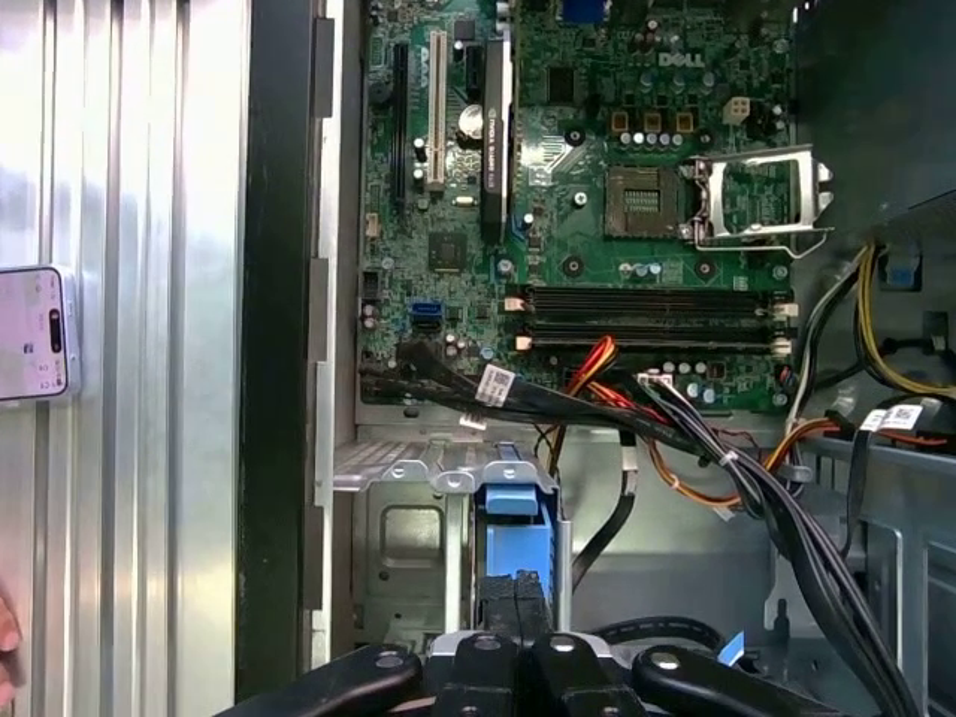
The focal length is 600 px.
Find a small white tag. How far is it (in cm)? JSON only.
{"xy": [496, 386], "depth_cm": 26.0}
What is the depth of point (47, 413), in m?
0.349
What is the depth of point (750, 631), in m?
0.349
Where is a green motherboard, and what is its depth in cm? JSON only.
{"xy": [598, 224], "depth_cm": 33.7}
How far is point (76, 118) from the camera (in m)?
0.351
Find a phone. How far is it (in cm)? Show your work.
Pixel: (30, 333)
Edge pixels: (40, 266), (40, 398)
Apparent span = 398 - 266 = 132 px
Actual span ≈ 7.6 cm
Depth = focal length · actual span / apparent span = 600 · 7.6 / 132 = 34.5 cm
